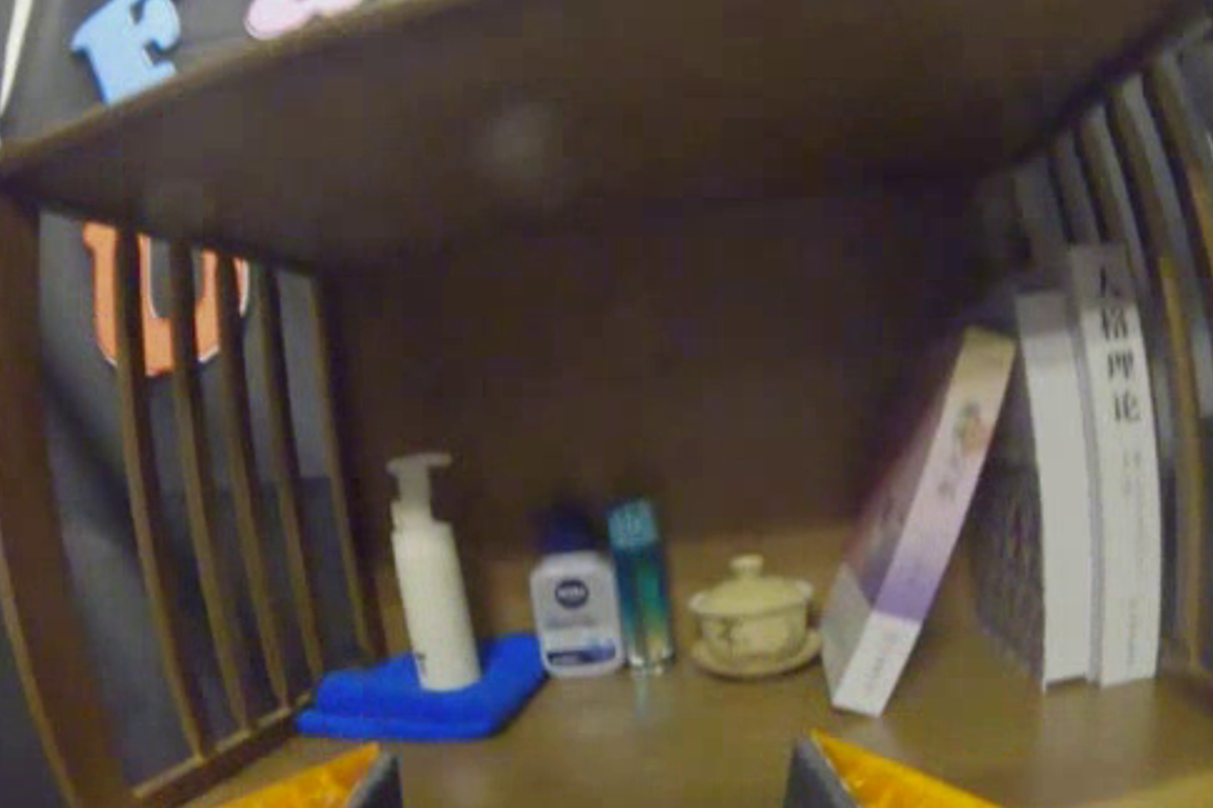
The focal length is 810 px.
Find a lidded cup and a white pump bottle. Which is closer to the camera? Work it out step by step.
Lidded cup: at (751, 614), depth ≈ 47.3 cm
White pump bottle: at (428, 574), depth ≈ 52.2 cm
Compare the depths: 47.3 < 52.2
Answer: lidded cup
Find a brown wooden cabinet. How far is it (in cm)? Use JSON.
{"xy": [38, 519], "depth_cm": 30.6}
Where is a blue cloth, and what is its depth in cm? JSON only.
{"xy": [418, 714], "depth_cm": 45.1}
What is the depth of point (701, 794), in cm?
33.3
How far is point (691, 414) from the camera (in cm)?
57.0
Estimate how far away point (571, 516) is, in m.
0.558
